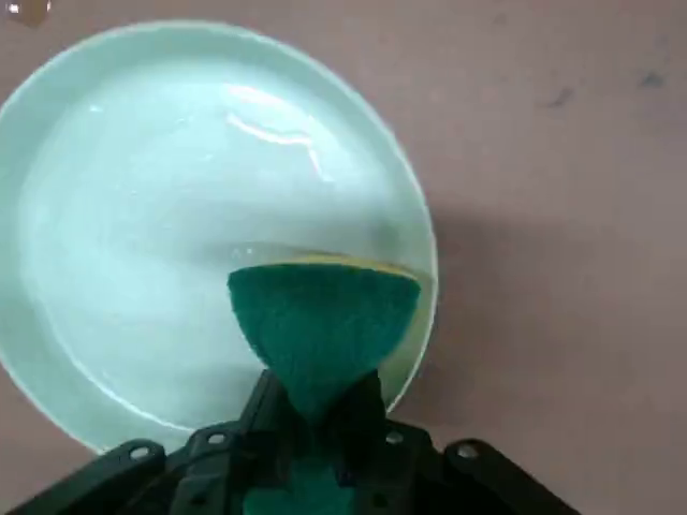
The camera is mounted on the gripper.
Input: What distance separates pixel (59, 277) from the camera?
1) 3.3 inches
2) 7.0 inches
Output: 2
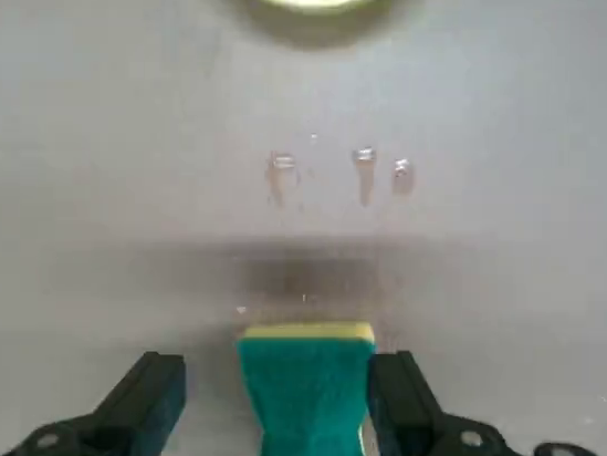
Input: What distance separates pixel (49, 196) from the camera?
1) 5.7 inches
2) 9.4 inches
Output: 2
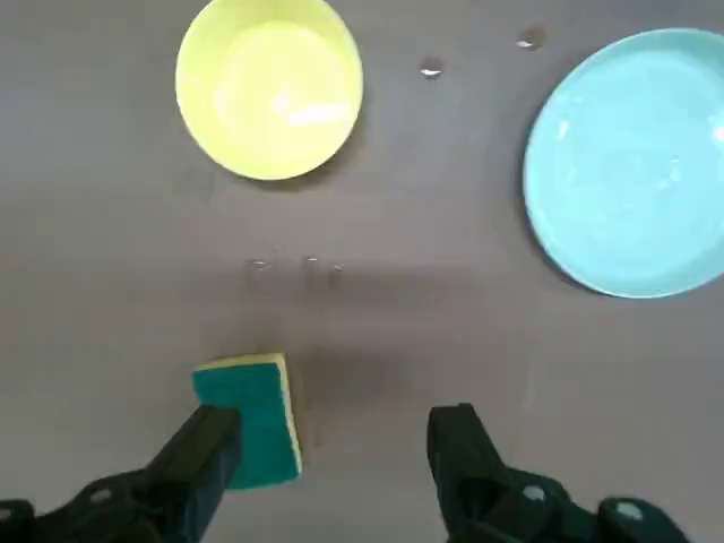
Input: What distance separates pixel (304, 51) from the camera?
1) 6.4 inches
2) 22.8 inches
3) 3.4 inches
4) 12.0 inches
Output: 4
